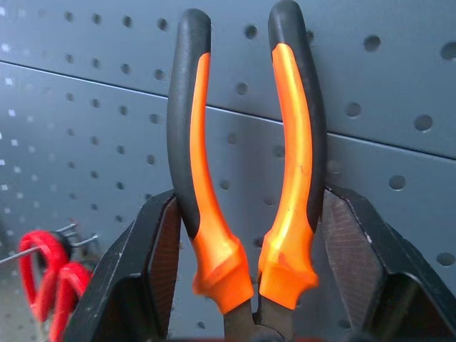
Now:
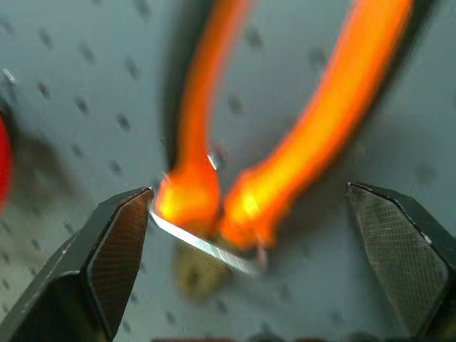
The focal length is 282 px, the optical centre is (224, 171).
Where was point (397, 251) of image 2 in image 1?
on the gripper
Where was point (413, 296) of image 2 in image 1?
on the gripper
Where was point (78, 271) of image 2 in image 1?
on the gripper
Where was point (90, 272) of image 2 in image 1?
on the gripper
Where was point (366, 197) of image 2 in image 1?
on the gripper
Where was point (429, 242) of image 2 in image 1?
on the gripper
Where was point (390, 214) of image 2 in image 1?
on the gripper
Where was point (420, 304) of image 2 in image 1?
on the gripper
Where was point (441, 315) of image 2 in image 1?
on the gripper
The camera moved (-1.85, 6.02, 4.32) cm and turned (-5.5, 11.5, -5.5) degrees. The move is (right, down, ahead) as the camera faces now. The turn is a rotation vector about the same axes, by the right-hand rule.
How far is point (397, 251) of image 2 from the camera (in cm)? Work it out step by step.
Same point in image 1: it moves with the camera, so can't triangulate
Estimated depth: about 7.6 cm
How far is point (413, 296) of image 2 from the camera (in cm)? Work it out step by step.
Same point in image 1: it moves with the camera, so can't triangulate
Estimated depth: about 6.9 cm
